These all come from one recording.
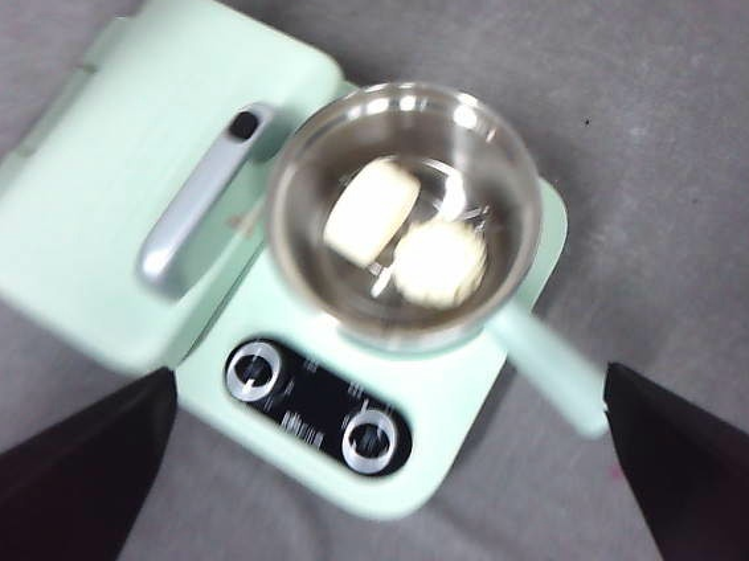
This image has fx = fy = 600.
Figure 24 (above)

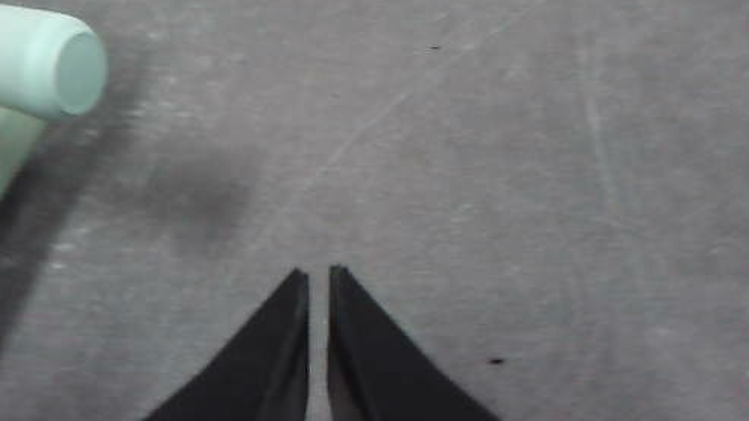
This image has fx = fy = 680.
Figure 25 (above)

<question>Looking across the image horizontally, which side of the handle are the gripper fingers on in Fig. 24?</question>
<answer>left</answer>
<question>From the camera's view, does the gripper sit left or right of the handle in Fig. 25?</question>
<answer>right</answer>
